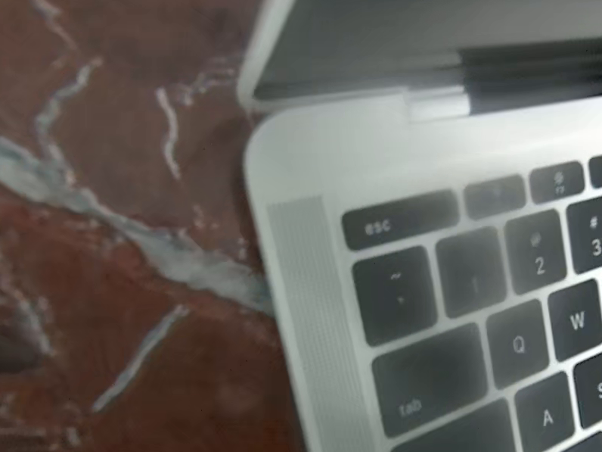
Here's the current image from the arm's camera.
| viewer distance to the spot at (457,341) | 10.5 cm |
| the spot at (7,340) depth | 9.3 cm |
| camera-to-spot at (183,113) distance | 10.3 cm |
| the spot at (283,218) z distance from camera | 9.6 cm |
